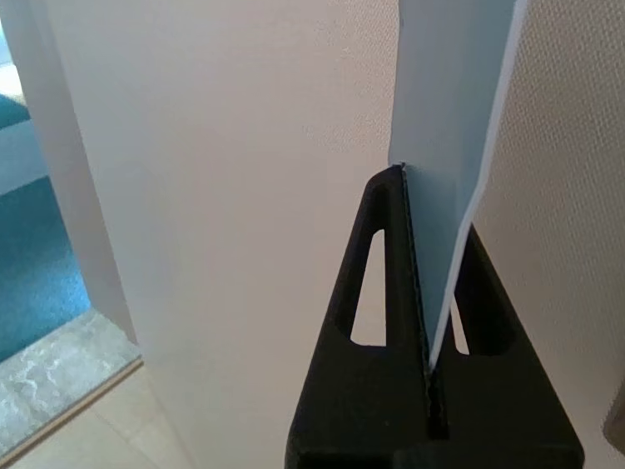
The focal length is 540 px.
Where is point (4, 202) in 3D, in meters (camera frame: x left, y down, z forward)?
(0.956, -0.100, 1.747)

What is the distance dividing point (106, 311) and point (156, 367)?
12.81 inches

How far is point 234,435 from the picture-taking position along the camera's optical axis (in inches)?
26.08

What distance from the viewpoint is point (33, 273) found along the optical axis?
1483mm

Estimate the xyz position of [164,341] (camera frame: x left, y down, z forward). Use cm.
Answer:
(22.9, 16.6, 86.5)

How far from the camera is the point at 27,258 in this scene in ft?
5.031

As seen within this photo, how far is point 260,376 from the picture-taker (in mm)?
495

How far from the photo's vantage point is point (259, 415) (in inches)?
21.19

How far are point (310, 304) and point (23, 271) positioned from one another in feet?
4.508

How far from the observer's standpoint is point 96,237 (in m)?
1.079

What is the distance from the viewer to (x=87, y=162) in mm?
879

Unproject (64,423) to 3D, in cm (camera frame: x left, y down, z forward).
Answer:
(49.2, 37.6, 112.5)

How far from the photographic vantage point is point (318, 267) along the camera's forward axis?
31.9 centimetres

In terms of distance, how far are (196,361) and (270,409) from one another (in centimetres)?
23.3

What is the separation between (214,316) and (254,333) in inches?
4.16

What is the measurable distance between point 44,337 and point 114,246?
489 millimetres

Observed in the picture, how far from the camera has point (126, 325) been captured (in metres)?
1.227
